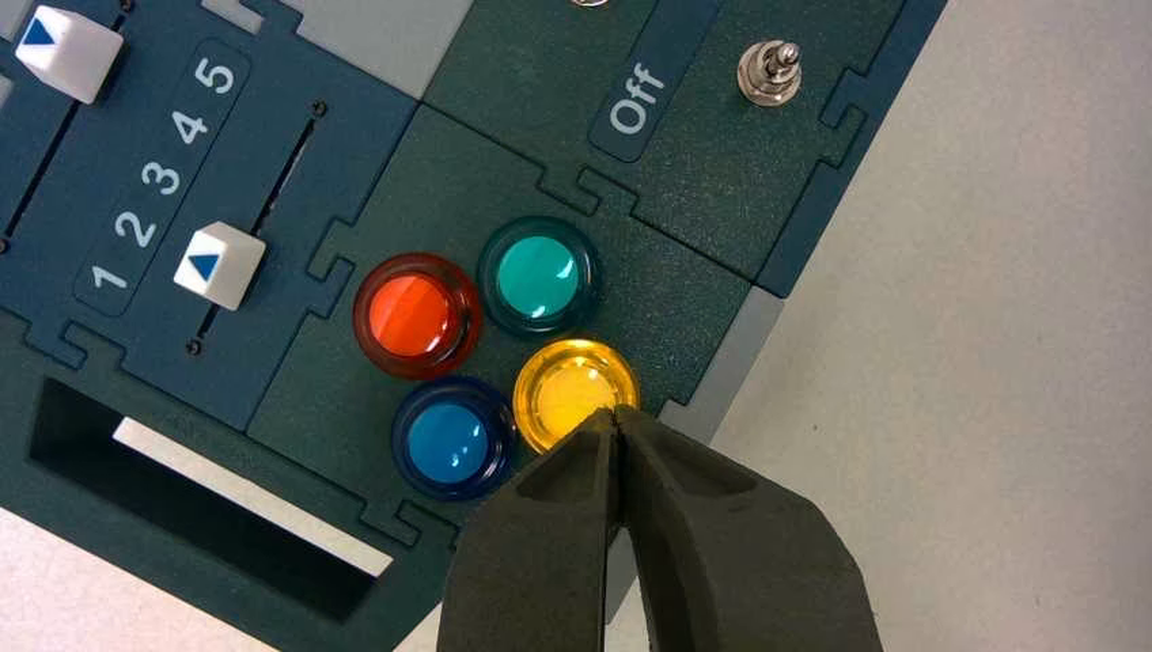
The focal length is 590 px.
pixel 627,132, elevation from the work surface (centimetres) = 8.7
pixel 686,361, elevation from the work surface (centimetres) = 8.7
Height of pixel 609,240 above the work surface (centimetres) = 8.7
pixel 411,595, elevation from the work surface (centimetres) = 8.6
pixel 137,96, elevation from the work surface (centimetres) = 8.6
